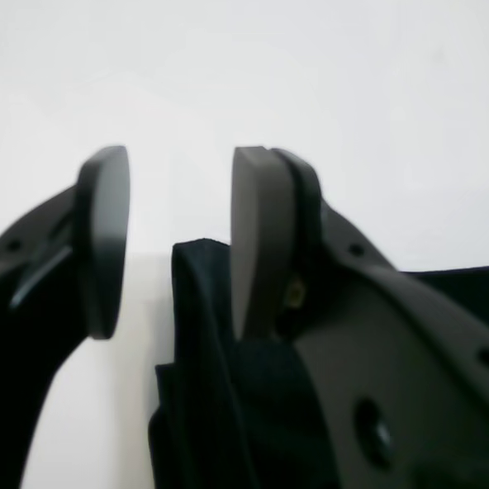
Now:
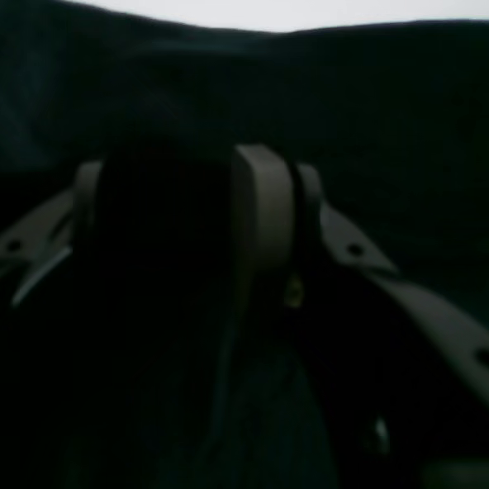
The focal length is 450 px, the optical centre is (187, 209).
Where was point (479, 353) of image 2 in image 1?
on the gripper
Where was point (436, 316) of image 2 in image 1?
on the gripper
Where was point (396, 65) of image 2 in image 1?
out of view
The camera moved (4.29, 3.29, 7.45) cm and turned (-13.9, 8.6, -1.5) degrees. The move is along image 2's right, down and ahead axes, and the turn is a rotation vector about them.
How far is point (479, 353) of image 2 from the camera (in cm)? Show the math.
Match in image 1: it moves with the camera, so can't triangulate
Depth by eye ≈ 6.4 cm
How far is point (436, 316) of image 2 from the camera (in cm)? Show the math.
Match in image 1: it moves with the camera, so can't triangulate
Depth by eye ≈ 6.9 cm
